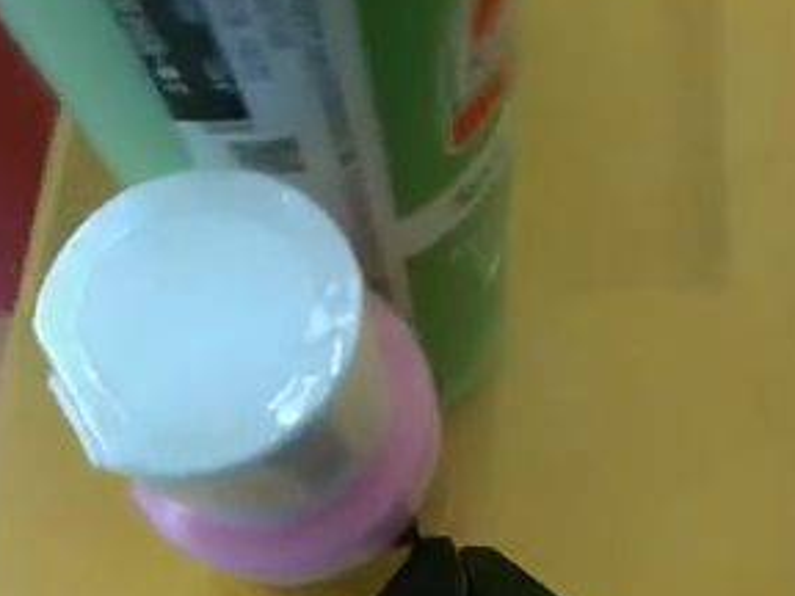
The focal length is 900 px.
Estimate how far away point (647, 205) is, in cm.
17.5
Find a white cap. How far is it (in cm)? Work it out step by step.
Pixel: (205, 293)
Edges: (163, 178), (258, 512)
Apparent size = √((258 − 163)² + (512 − 178)²) = 347 px
Physical size ≈ 3.2 cm
Distance = focal length × physical size / apparent size = 900 × 3.2 / 347 = 8.3 cm
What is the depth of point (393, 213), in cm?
9.3
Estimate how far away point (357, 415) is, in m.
0.08
